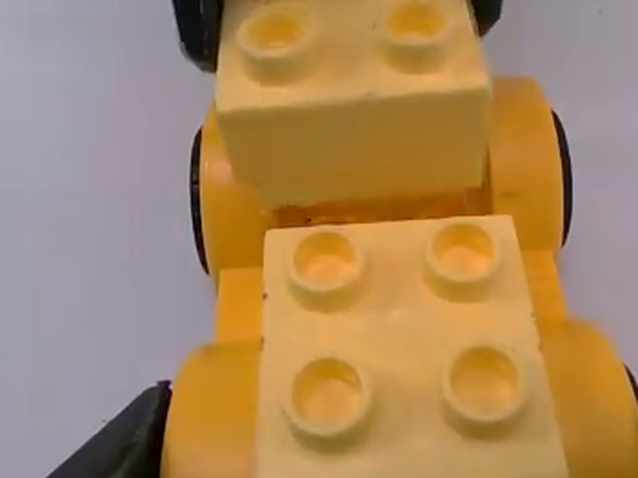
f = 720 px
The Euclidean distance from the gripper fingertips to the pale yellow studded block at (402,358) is 2.2cm.
